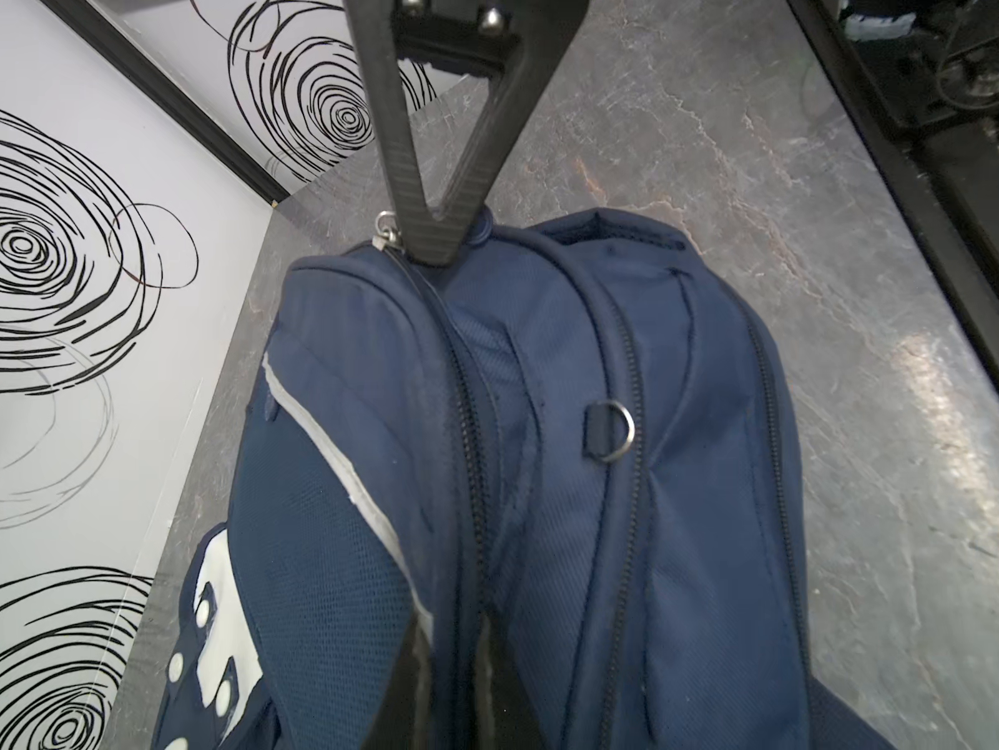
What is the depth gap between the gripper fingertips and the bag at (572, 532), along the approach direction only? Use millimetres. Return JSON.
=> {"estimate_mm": 15}
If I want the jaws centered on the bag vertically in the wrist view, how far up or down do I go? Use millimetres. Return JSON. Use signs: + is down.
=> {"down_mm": -10}
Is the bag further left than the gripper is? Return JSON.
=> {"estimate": false}
